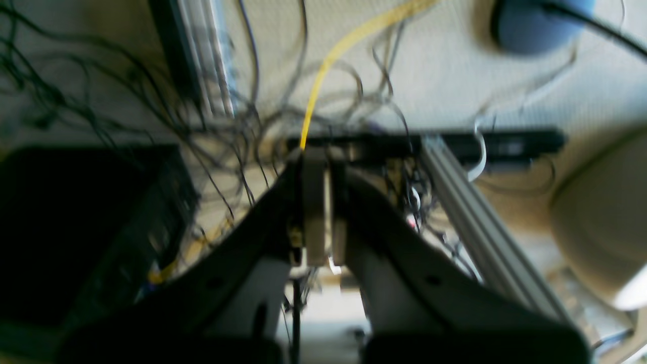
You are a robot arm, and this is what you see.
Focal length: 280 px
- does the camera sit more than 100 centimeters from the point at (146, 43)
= No.
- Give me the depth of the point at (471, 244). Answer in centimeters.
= 47.4
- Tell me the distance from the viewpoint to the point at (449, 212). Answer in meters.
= 0.553
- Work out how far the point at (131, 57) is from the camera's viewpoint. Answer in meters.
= 0.552
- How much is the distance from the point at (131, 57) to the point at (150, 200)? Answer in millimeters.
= 292
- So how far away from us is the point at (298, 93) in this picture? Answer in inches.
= 24.8
